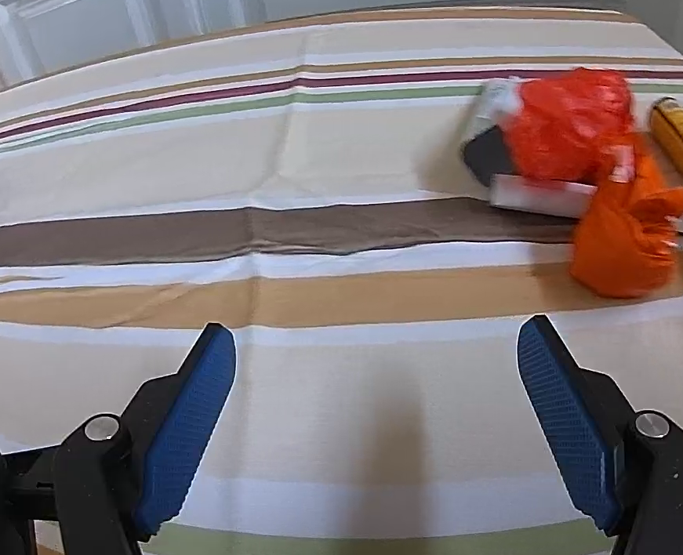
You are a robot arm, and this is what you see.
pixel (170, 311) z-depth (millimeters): 186
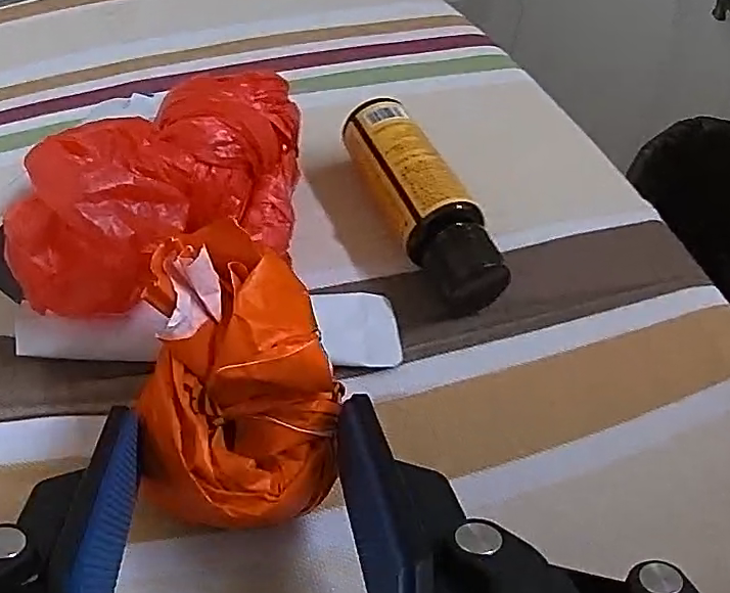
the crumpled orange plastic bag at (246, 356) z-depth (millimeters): 111
